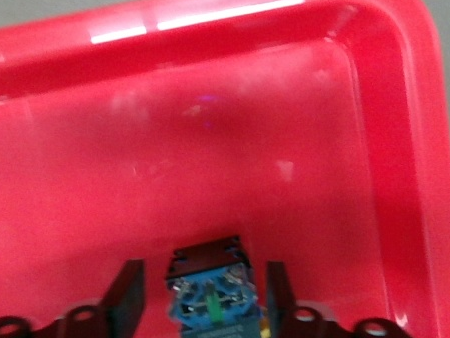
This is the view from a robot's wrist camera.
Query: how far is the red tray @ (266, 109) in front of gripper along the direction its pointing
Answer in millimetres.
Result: 14 millimetres
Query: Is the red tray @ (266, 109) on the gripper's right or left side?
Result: right
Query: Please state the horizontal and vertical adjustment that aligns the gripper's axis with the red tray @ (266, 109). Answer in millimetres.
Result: 27 millimetres right, 72 millimetres up
